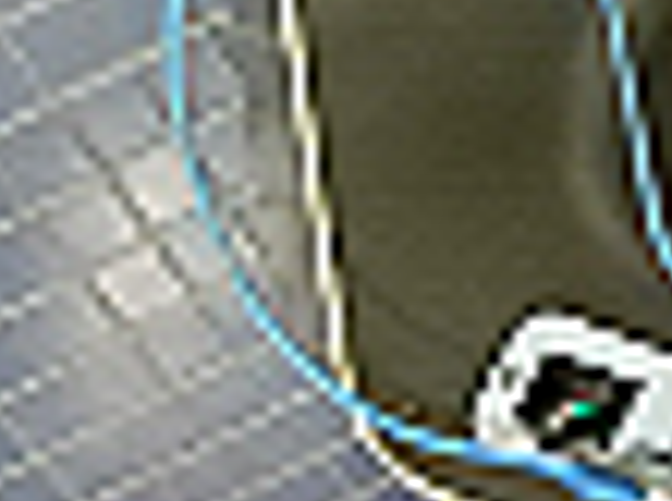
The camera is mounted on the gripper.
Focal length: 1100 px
At what distance from the camera does pixel 128,494 appear?

~784 millimetres

Please determine how far apart pixel 433,42 and pixel 128,103 are.

~368 millimetres

Work out whether pixel 494,189 or pixel 177,482 is the more distant one.

pixel 177,482

Which one's further back, pixel 128,103 or pixel 372,42?

pixel 128,103

Please report the distance between the lens and pixel 433,42.

~315 millimetres

dist pixel 494,189 to pixel 128,494?

~520 millimetres

